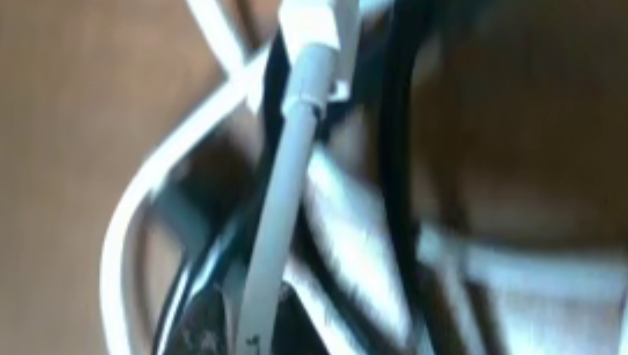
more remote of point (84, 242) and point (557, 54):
point (84, 242)
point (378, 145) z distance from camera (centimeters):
12.3
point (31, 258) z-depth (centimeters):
15.3
